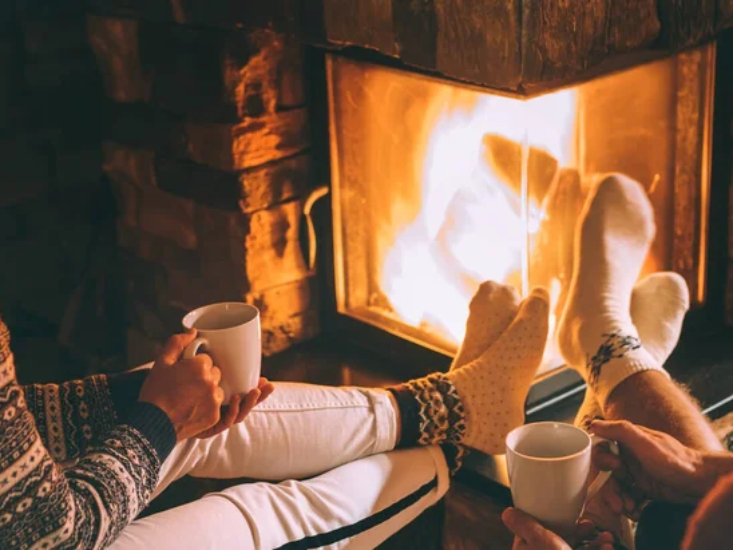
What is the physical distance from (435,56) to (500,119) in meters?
0.21

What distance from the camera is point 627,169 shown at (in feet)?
6.19

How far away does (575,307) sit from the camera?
5.84 feet

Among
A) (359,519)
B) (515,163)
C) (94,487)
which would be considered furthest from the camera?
(515,163)

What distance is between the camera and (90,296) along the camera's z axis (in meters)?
2.38

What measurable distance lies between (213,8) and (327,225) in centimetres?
50

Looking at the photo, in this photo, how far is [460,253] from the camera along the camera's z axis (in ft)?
6.16

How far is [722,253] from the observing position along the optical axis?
205cm

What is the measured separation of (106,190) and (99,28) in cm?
38

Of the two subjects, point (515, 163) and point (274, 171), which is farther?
point (274, 171)

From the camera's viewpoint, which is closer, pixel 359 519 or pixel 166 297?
pixel 359 519

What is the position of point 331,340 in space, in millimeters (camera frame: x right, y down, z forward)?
(-77, 142, 2167)

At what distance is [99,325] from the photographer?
238cm

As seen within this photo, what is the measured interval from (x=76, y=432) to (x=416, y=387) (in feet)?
1.70

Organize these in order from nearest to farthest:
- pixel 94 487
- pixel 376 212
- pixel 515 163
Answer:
pixel 94 487
pixel 515 163
pixel 376 212

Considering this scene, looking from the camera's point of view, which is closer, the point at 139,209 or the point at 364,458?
the point at 364,458

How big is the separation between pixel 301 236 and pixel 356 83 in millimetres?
368

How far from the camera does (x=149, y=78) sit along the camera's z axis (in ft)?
6.88

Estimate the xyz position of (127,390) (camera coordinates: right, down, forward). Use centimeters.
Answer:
(-34, 16, 141)

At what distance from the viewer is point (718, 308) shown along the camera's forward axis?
2082 millimetres

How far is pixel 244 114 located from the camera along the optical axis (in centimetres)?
197

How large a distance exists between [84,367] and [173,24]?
2.81ft

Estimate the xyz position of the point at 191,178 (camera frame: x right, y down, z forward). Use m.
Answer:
(-0.36, -0.20, 2.09)
